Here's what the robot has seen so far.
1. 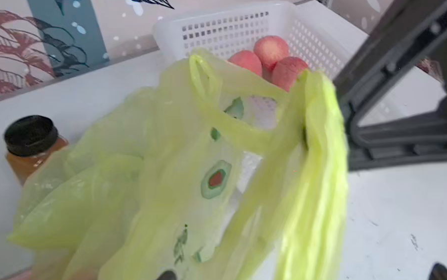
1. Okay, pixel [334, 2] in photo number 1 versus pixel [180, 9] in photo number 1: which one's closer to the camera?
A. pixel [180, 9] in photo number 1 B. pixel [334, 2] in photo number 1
A. pixel [180, 9] in photo number 1
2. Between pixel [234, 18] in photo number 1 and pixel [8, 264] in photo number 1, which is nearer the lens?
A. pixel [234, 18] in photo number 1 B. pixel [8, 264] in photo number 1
B. pixel [8, 264] in photo number 1
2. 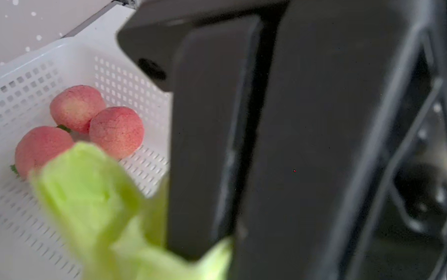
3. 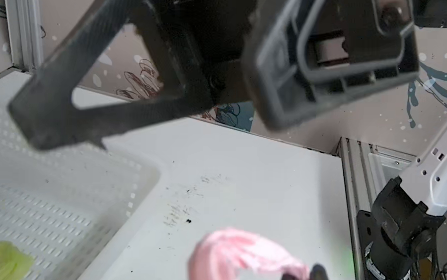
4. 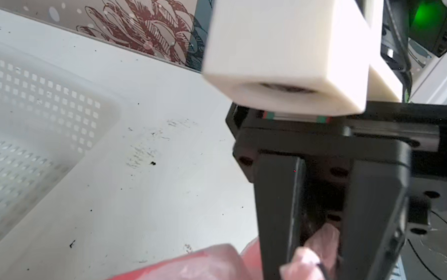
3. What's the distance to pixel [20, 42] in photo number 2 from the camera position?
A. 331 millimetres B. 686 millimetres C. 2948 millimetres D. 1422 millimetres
B. 686 millimetres
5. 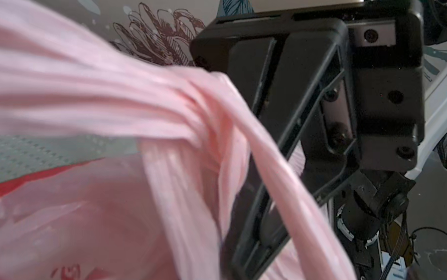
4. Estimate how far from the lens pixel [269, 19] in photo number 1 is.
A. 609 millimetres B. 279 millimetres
A. 609 millimetres
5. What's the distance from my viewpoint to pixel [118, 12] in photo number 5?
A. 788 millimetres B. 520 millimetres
A. 788 millimetres
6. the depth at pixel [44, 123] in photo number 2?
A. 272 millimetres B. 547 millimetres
B. 547 millimetres
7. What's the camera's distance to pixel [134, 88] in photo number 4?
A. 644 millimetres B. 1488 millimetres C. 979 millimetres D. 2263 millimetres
A. 644 millimetres
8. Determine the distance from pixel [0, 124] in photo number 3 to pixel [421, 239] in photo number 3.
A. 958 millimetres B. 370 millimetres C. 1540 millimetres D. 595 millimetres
D. 595 millimetres
